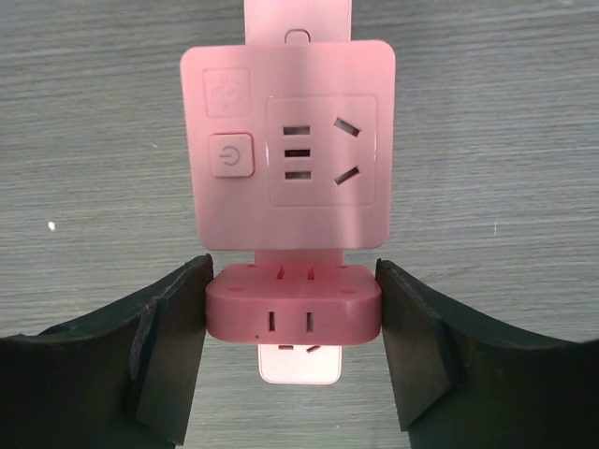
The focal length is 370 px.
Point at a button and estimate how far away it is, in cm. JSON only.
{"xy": [231, 156], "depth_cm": 11.1}
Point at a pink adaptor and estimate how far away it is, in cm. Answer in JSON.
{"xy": [293, 313], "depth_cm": 11.2}
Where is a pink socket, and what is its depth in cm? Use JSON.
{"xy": [290, 150], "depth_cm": 11.1}
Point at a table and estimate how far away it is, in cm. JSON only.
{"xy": [505, 140], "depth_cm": 19.1}
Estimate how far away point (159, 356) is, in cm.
9.6
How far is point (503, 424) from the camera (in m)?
0.061
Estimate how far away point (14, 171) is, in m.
0.202
